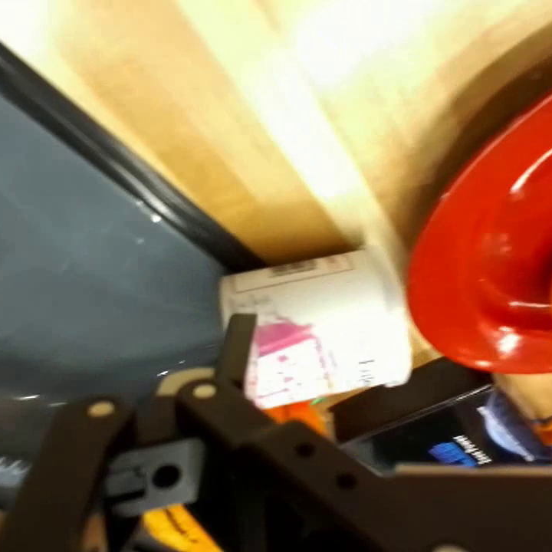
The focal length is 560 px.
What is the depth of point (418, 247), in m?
0.30
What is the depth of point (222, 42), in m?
0.23
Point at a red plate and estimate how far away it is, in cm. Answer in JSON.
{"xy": [478, 229], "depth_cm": 31.9}
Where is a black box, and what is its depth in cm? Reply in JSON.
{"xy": [439, 437], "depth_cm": 44.1}
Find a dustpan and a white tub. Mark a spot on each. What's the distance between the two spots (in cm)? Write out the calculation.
Dustpan: pixel (26, 229), depth: about 28.8 cm
White tub: pixel (328, 322), depth: about 28.2 cm
Difference across the image: about 16.1 cm
Depth difference = 28.8 - 28.2 = 0.6 cm
Straight-line distance = sqrt(difference across the image^2 + depth difference^2) = sqrt(16.1^2 + 0.6^2) = 16.1 cm
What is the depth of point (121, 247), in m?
0.30
